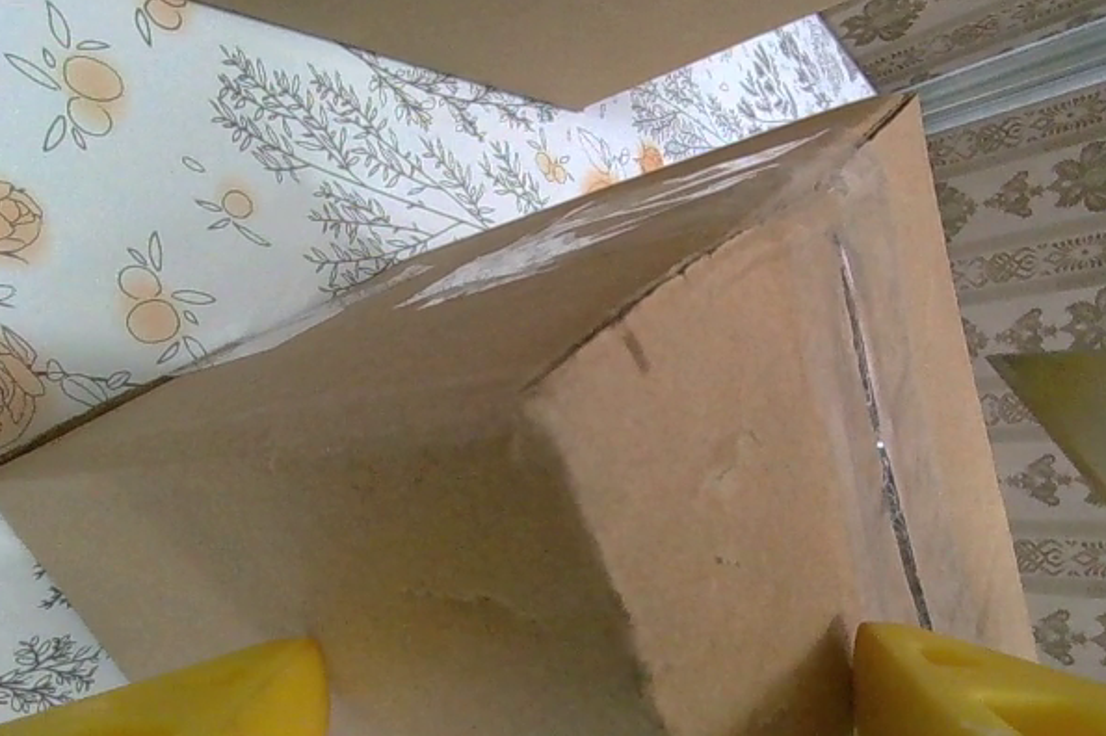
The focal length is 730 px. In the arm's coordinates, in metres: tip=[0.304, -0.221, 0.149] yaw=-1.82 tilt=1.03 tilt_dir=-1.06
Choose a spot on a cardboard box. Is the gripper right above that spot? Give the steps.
Cardboard box: pixel (582, 499)
Going straight down, the gripper lands at: (579, 667)
Gap right in the image ~ -0.032 m
Gap up in the image ~ 0.020 m
Image right, in the arm's axes = (cos(yaw), sin(yaw)) = (cos(-1.82), sin(-1.82)) = (-0.247, -0.969)
Image up, in the arm's axes = (-sin(yaw), cos(yaw)) = (0.969, -0.247)
Move = gap right * image right + gap up * image up = -0.032 * (-0.247, -0.969) + 0.020 * (0.969, -0.247) = (0.027, 0.026) m
Target = tip + move = (0.304, -0.221) + (0.027, 0.026) = (0.331, -0.195) m
Length of the move = sqrt(0.027**2 + 0.026**2) = 0.037 m
Lined up (within 0.02 m)? 0.037 >= 0.02, so no
